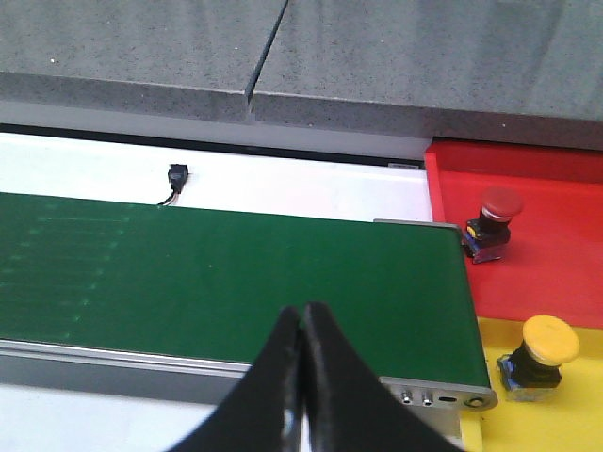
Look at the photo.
What's the depth of the surface at (475, 173) in this frame? Answer in cm.
58.0 centimeters
Depth-wise, which is further back, the surface at (443, 30) or the surface at (518, 187)?
the surface at (443, 30)
Of the surface at (409, 415) and the surface at (15, 122), which one is farther from the camera?
the surface at (15, 122)
What is the direct line distance between the surface at (475, 173) and the surface at (15, 122)? Answer in cm.
60.1 centimeters
Does the camera see the surface at (386, 332) from a shorter distance than the surface at (383, 72)?
yep
Determine the distance from the surface at (383, 72) to the surface at (386, 332). Answer in cm.
34.9 centimeters
